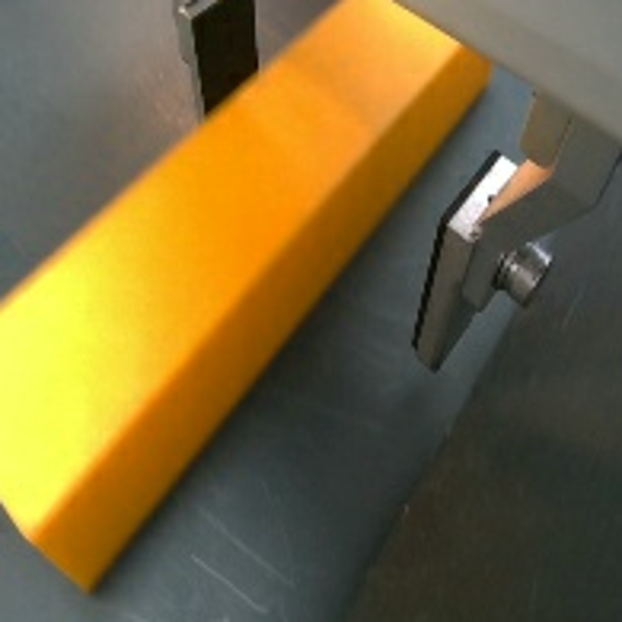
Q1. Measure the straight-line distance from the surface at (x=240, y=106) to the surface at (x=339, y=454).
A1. 7.8 cm

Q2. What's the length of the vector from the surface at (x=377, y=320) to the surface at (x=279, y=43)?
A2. 10.8 cm

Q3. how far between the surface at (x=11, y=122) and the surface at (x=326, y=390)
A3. 13.9 cm

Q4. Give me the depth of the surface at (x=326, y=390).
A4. 14.5 cm

